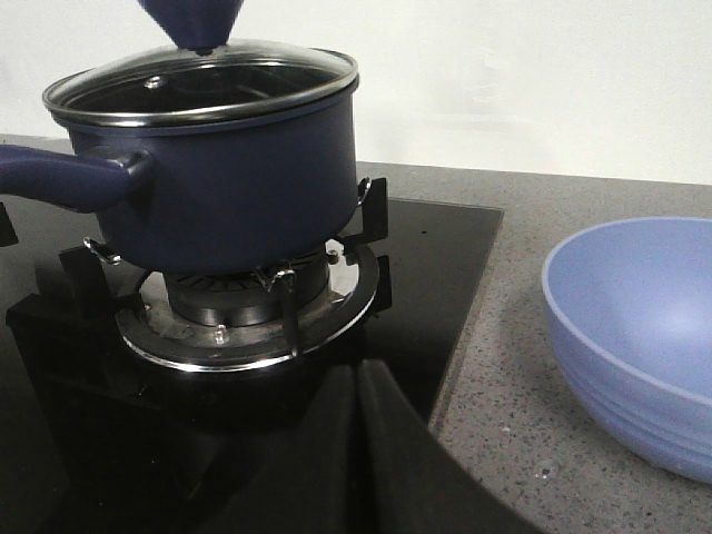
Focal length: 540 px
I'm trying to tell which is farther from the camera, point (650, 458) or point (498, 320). Point (498, 320)
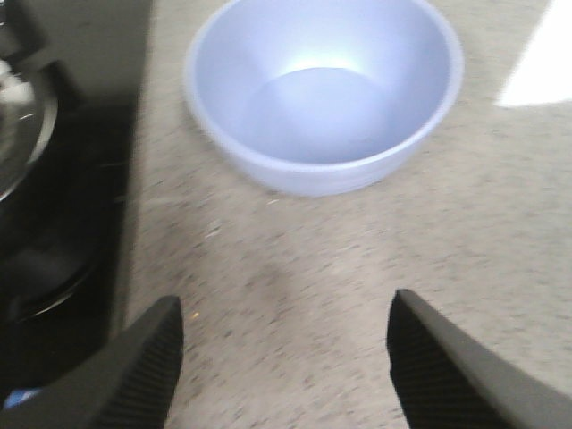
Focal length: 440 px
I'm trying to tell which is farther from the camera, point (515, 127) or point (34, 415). Point (515, 127)
